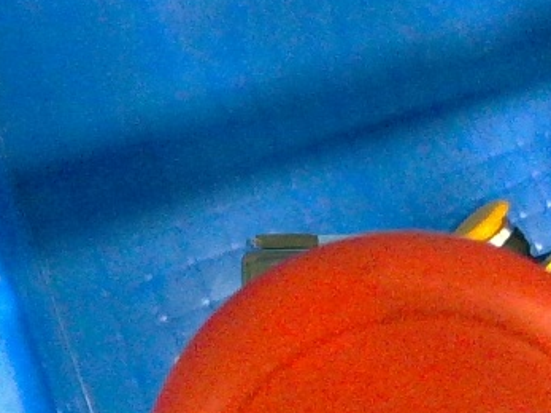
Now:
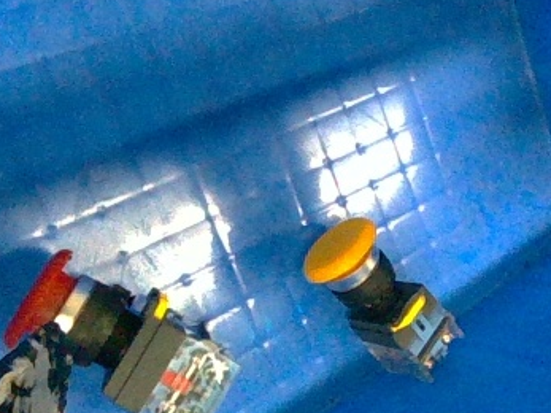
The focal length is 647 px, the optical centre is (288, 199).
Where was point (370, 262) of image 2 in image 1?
[505, 232]
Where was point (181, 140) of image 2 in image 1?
[349, 142]
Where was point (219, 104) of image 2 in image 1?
[377, 118]
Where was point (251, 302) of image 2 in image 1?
hidden
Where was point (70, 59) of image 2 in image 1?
[272, 83]
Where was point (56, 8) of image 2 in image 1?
[262, 50]
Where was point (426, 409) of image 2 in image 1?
out of view
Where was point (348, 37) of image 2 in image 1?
[476, 72]
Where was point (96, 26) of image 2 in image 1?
[288, 62]
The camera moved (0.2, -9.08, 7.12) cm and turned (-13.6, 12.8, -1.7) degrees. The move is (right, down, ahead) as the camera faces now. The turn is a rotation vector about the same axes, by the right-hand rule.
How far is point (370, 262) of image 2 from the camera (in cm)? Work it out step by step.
Same point in image 1: (505, 232)
Lens distortion: small
Without the rotation = (505, 232) rotated by (13.6, -12.8, 1.7) degrees = (356, 83)
Shift in y = 83 − 262 = -179 px
Pixels from centre = 83 − 199 = -116 px
Depth = (focal length × move down − pixels from centre × move ahead) ÷ shift = (647 × (-9.08) − (-116) × 7.12) ÷ (-179) = (-5874.76 − (-825.92)) ÷ (-179) = -5048.84 ÷ (-179) = 28.2 cm
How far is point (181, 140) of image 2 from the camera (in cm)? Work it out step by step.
Same point in image 1: (349, 142)
Lens distortion: small
Without the rotation = (349, 142) rotated by (13.6, -12.8, 1.7) degrees = (207, -21)
Shift in y = -21 − 140 = -161 px
Pixels from centre = -21 − 199 = -220 px
Depth = (focal length × move down − pixels from centre × move ahead) ÷ shift = (647 × (-9.08) − (-220) × 7.12) ÷ (-161) = (-5874.76 − (-1566.4)) ÷ (-161) = -4308.36 ÷ (-161) = 26.8 cm
